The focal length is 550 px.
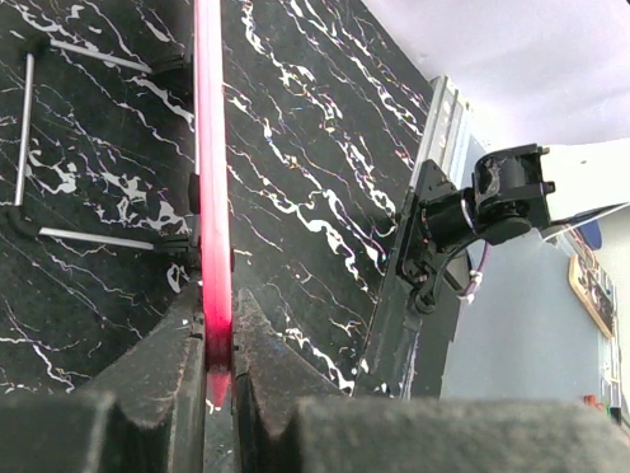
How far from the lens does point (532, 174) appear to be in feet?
1.984

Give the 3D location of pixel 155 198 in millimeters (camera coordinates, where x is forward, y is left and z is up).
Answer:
(419, 126, 30)

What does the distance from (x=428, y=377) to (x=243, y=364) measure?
55.5 cm

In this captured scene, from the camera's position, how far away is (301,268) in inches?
20.42

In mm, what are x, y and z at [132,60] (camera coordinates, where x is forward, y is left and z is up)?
(441, 153, 148)

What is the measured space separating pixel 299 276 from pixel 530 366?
0.444 m

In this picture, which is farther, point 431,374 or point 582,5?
point 582,5

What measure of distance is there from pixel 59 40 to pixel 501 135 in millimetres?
726

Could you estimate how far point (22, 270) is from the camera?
325 mm

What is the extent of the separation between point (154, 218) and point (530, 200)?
1.257 ft

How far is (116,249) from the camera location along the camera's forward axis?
38.0 cm

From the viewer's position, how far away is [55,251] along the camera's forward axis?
0.345m

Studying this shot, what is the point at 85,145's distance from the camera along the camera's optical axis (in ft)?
1.264

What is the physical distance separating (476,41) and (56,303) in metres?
0.702

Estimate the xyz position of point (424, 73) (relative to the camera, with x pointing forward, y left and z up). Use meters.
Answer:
(0.851, -0.160, 0.244)

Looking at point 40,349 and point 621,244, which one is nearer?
point 40,349

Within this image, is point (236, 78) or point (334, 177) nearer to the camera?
point (236, 78)

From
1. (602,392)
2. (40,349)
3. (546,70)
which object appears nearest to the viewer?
(40,349)

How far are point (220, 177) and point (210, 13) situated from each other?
1.78 inches

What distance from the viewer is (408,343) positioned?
1.990 ft

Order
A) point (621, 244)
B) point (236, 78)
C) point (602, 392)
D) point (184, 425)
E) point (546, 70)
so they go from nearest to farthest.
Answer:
1. point (184, 425)
2. point (236, 78)
3. point (546, 70)
4. point (602, 392)
5. point (621, 244)

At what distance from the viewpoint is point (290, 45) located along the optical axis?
615 millimetres

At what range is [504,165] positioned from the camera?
24.20 inches
